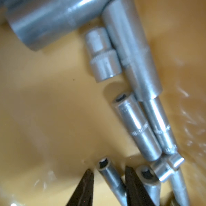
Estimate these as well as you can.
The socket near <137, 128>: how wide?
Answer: 1.5 centimeters.
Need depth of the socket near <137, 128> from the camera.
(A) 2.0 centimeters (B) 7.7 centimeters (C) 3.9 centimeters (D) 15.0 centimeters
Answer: (B) 7.7 centimeters
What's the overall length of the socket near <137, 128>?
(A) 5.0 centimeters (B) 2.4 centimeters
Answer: (A) 5.0 centimeters
